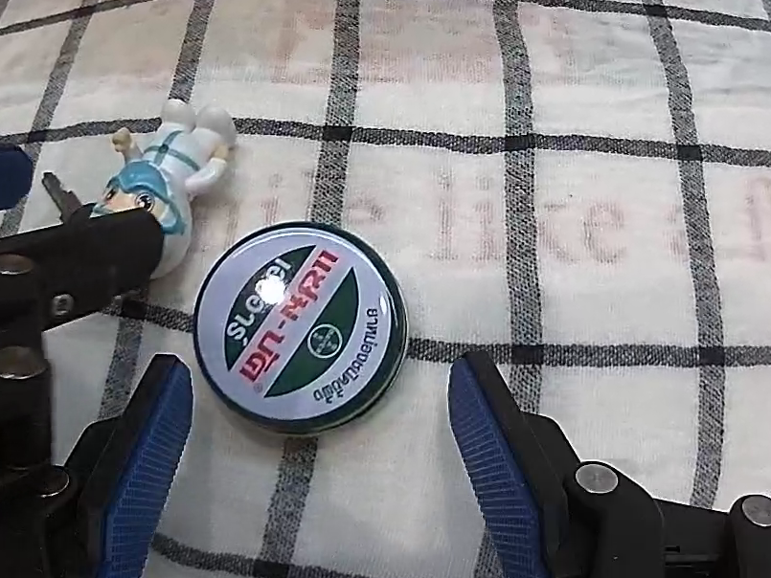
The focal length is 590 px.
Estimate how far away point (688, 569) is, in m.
0.060
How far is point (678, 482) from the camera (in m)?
0.113
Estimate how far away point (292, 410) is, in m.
0.121
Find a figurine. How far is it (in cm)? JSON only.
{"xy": [180, 177], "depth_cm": 15.0}
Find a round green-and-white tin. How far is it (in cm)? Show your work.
Position in the image: (302, 328)
Edges: (192, 328), (405, 328)
Apparent span = 405 - 192 = 213 px
Actual span ≈ 4.8 cm
Depth = focal length · actual span / apparent span = 590 · 4.8 / 213 = 13.3 cm
